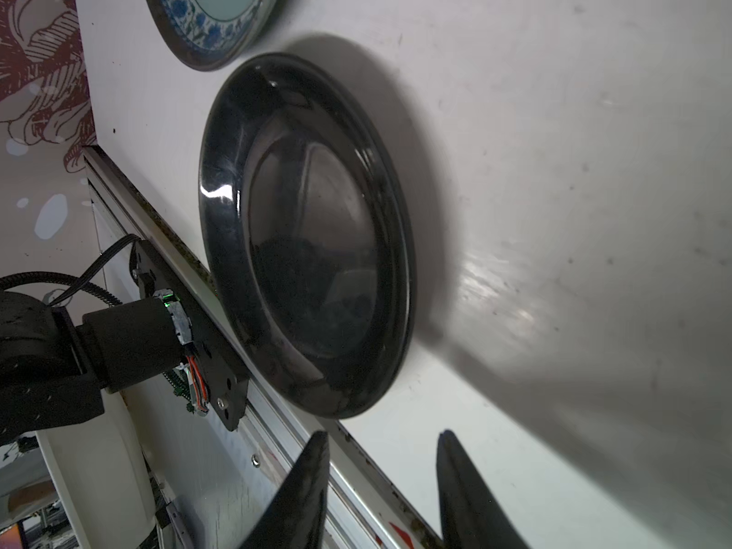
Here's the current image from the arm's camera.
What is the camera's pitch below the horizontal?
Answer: ~46 degrees
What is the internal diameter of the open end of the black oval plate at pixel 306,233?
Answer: ~12.8 cm
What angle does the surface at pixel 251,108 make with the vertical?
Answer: ~67 degrees
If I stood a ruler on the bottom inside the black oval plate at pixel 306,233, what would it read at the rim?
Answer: ~1.1 cm
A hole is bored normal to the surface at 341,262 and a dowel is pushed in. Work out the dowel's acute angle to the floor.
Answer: ~90 degrees
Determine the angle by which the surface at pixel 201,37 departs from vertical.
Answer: ~56 degrees
